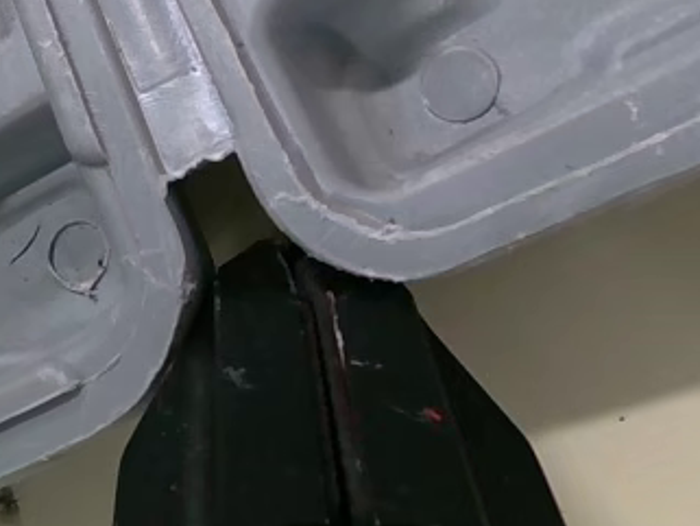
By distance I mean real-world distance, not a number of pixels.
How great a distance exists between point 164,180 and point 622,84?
4.3cm

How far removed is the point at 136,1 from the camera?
3.32 inches

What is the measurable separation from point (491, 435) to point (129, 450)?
28 mm

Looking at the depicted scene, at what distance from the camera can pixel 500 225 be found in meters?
0.078

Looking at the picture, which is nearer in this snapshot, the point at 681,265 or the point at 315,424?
the point at 315,424

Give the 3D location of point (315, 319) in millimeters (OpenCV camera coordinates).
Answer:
(-3, 5, 79)

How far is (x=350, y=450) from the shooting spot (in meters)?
0.064

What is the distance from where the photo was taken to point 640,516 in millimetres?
97

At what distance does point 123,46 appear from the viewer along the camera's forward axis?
3.27 inches

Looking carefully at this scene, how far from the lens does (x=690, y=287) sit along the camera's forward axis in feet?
0.314

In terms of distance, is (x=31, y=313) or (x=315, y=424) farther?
(x=31, y=313)

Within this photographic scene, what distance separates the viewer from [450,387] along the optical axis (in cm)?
7.3

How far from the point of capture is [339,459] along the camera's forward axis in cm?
6.4

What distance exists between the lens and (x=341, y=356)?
73mm

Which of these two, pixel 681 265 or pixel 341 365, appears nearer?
pixel 341 365

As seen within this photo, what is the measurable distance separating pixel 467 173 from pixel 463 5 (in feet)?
0.078

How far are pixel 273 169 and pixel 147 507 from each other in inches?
1.35

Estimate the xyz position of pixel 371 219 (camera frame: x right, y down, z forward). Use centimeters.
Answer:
(0.2, -0.4, 7.9)

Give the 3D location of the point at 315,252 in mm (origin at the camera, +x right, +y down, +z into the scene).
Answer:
(-3, -1, 79)

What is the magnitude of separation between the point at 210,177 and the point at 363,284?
20 mm
